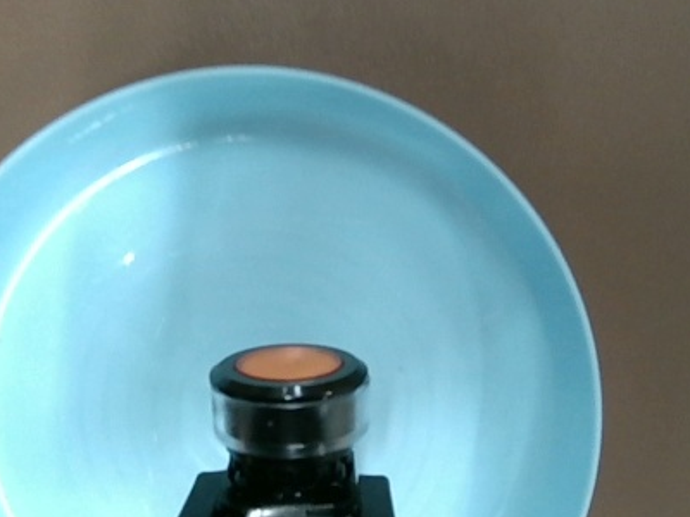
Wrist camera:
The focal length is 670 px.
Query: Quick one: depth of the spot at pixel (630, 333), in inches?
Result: 7.8
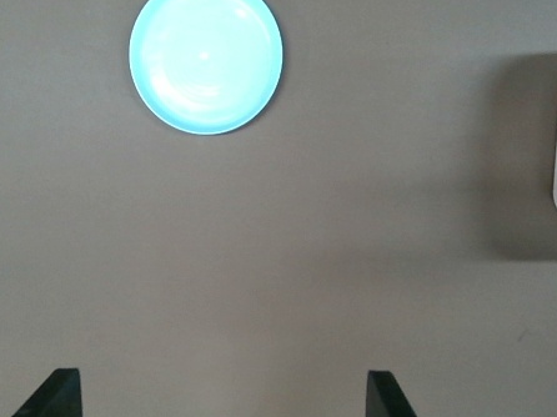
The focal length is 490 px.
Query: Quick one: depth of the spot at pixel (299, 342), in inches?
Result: 25.8
